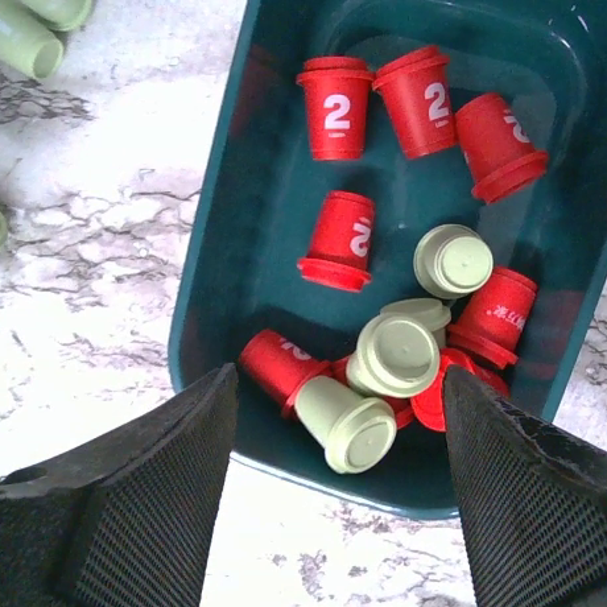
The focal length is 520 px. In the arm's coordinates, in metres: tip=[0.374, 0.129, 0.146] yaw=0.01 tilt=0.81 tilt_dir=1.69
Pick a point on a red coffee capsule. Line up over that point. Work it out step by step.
Red coffee capsule: at (334, 263)
Spot straight below the gripper: (352, 351)
Error right in the image ~ -0.012 m
Error up in the image ~ 0.037 m
Image right, in the arm's axes = (cos(yaw), sin(yaw)) = (cos(0.01), sin(0.01)) = (1.000, 0.010)
Image up, in the arm's axes = (-sin(yaw), cos(yaw)) = (-0.010, 1.000)
Move = error right * image right + error up * image up = -0.012 * (1.000, 0.010) + 0.037 * (-0.010, 1.000) = (-0.012, 0.037) m
Target = tip + move = (0.374, 0.129) + (-0.012, 0.037) = (0.362, 0.166) m
Distance to move = sqrt((-0.012)**2 + 0.037**2) = 0.039 m
Already lined up (within 0.02 m)? 0.039 >= 0.02, so no
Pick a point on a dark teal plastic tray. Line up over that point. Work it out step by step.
Dark teal plastic tray: at (586, 69)
Spot straight below the gripper: (352, 351)
Error right in the image ~ 0.104 m
Error up in the image ~ 0.129 m
Image right, in the arm's axes = (cos(yaw), sin(yaw)) = (cos(0.01), sin(0.01)) = (1.000, 0.010)
Image up, in the arm's axes = (-sin(yaw), cos(yaw)) = (-0.010, 1.000)
Move = error right * image right + error up * image up = 0.104 * (1.000, 0.010) + 0.129 * (-0.010, 1.000) = (0.103, 0.130) m
Target = tip + move = (0.374, 0.129) + (0.103, 0.130) = (0.477, 0.259) m
Distance to move = sqrt(0.103**2 + 0.130**2) = 0.166 m
Already lined up (within 0.02 m)? 0.166 >= 0.02, so no
